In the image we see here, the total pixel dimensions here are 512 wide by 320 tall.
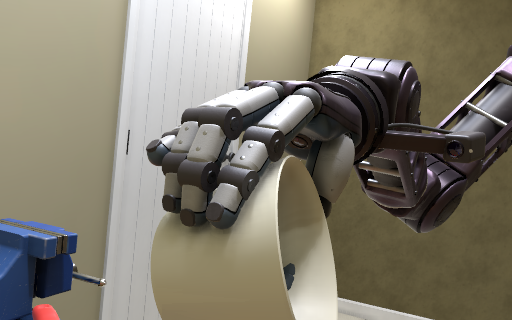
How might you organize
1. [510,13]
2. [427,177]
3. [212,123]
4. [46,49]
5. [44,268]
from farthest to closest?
[510,13] > [46,49] > [44,268] > [427,177] > [212,123]

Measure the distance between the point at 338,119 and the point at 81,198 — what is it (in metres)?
1.384

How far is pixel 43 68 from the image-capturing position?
4.213ft

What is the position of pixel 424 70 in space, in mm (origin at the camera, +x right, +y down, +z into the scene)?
(1107, -588, 2938)

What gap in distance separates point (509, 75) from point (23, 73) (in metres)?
1.172

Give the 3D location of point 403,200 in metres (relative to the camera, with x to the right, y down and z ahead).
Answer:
(0.154, 0.042, 0.467)

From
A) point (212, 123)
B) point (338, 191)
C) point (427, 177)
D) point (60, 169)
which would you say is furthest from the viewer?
point (60, 169)

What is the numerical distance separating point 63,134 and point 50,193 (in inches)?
7.19

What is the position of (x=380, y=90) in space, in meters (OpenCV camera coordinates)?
(0.084, -0.047, 0.301)

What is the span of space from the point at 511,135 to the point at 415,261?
256.9cm

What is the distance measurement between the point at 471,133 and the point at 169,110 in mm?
1635

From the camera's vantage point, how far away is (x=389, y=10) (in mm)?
3045

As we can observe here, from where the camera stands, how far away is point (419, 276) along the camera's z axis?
2.918 m

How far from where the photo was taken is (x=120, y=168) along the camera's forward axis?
1.588m

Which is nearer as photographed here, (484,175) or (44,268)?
(44,268)

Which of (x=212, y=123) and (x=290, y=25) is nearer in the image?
(x=212, y=123)

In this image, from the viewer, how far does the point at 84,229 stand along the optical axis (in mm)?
1482

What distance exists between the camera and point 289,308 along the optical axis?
151mm

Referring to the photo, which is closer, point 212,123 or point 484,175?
point 212,123

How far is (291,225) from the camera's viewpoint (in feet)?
0.757

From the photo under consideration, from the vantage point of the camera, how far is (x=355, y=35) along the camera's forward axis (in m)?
3.140

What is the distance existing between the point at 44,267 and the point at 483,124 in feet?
2.013

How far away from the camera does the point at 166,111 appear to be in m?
1.819
